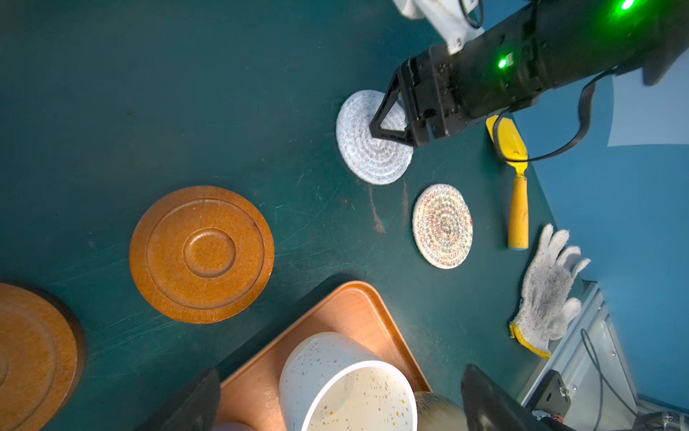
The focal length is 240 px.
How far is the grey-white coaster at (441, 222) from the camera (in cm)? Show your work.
Actual size ≈ 10.4 cm
Opposite edges: (442, 184), (442, 268)
Apparent size = 268 - 184 = 84 px
Distance from the camera = focal length * actual size / apparent size = 240 * 10.4 / 84 = 29.7 cm
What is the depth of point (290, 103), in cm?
25.0
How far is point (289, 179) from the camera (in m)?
0.245
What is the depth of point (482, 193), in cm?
36.2
